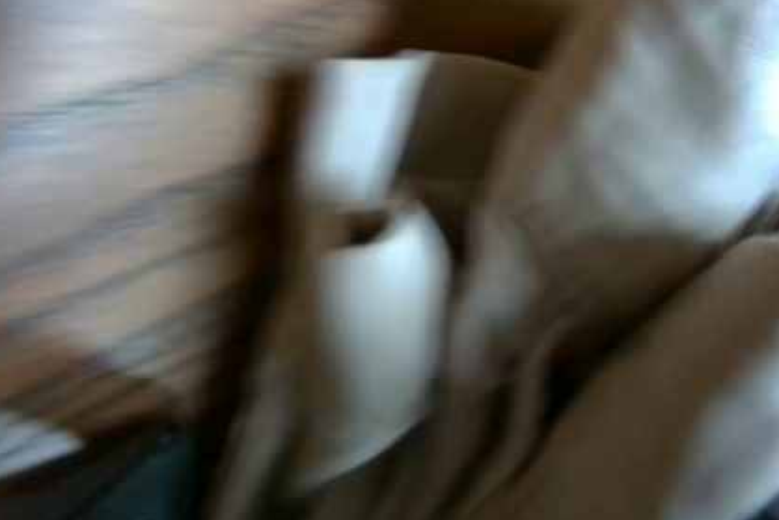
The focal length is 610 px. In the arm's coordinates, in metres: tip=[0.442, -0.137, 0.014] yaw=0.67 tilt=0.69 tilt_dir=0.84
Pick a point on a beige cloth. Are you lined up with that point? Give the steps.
Beige cloth: at (683, 280)
Spot straight below the gripper: (421, 452)
Gap right in the image ≈ 0.032 m
Gap up in the image ≈ 0.028 m
Image right, in the arm's axes = (cos(yaw), sin(yaw)) = (cos(0.67), sin(0.67)) = (0.784, 0.621)
Image up, in the arm's axes = (-sin(yaw), cos(yaw)) = (-0.621, 0.784)
Move = gap right × image right + gap up × image up = 0.032 × (0.784, 0.621) + 0.028 × (-0.621, 0.784) = (0.008, 0.042) m
New position = tip + move = (0.442, -0.137) + (0.008, 0.042) = (0.450, -0.095) m
Length of the move = √(0.008² + 0.042²) = 0.043 m
Lined up (within 0.02 m)? 0.043 ≥ 0.02, so no
